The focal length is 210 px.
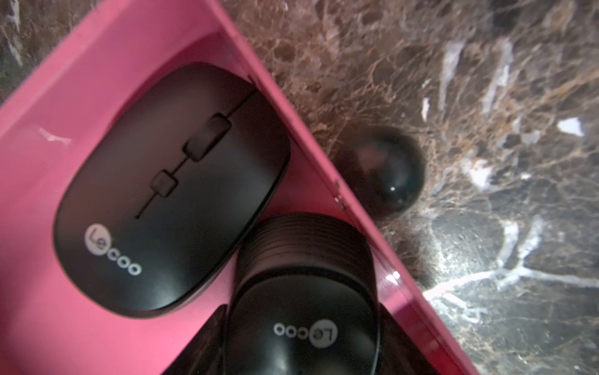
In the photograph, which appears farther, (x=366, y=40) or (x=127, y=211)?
(x=366, y=40)

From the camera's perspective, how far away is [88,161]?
0.07 meters

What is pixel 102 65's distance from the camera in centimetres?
6.8

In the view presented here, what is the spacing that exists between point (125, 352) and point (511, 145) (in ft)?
0.65

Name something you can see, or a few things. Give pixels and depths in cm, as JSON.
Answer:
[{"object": "drawer", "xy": [80, 81], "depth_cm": 6.8}]

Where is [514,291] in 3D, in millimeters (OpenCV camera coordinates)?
(104, 44, 100)

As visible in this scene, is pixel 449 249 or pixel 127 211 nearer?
pixel 127 211

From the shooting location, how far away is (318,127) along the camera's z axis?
107mm

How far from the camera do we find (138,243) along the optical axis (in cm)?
6.9

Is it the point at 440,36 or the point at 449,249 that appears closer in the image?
the point at 440,36

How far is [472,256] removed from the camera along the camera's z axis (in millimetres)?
101

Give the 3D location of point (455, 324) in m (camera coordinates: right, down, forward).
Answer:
(0.086, 0.066, 0.113)

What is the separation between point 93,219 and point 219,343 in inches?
2.34

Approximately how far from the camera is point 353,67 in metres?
0.10

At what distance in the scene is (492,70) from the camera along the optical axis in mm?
81

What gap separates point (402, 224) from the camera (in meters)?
0.11

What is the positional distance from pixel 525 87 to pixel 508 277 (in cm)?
7.8

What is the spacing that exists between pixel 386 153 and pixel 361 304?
0.05 m
